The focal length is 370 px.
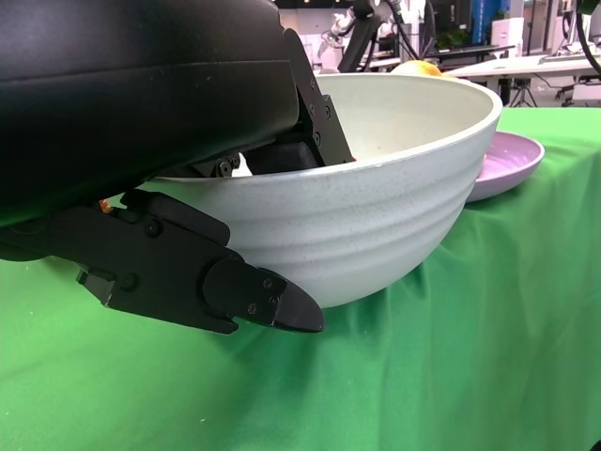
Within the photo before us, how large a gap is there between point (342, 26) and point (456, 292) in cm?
239.0

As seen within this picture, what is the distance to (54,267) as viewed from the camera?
27.7 centimetres

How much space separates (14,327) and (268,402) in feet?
0.558

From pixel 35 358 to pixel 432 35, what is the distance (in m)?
2.978

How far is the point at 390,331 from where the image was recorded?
17.6 centimetres

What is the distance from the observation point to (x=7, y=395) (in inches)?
6.57

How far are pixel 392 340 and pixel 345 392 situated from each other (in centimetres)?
3.8

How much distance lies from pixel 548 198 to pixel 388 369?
0.231 metres

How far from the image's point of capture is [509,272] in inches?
9.27

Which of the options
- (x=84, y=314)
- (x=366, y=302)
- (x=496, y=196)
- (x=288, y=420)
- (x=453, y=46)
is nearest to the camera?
(x=288, y=420)

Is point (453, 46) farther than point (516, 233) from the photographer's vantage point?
Yes

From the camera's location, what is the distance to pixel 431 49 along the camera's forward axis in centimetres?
275.6

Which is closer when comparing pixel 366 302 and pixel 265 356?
pixel 265 356

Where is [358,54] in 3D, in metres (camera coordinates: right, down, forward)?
(0.268, -0.896, 1.896)

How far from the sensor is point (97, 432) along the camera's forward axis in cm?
14.3

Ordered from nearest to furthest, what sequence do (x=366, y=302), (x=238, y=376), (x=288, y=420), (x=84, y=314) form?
(x=288, y=420) < (x=238, y=376) < (x=366, y=302) < (x=84, y=314)

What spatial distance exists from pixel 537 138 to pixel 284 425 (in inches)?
17.42

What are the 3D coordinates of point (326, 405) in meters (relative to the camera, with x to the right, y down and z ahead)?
(0.008, 0.070, 0.143)

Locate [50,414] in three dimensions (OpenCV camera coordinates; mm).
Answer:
(-109, 80, 153)

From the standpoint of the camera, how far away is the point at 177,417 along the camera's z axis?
0.145 metres

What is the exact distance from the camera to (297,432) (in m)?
0.134

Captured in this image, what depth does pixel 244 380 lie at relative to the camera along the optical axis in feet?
0.521

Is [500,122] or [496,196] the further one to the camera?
[500,122]
